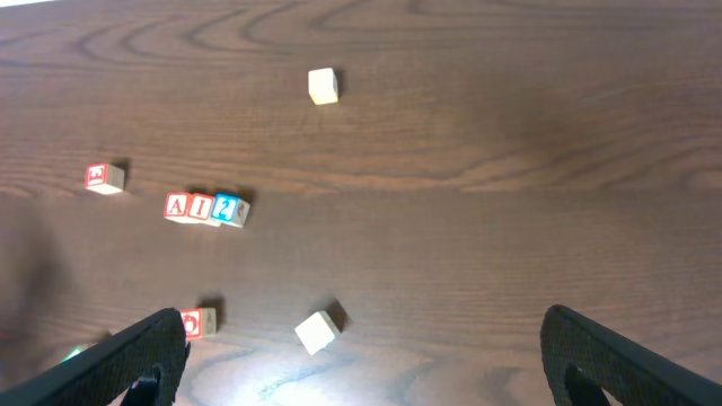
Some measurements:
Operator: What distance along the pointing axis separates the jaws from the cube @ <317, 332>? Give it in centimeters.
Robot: 20.7 cm along the approach axis.
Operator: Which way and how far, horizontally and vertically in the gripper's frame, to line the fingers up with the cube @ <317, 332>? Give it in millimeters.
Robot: Move 41 mm to the left and 201 mm down.
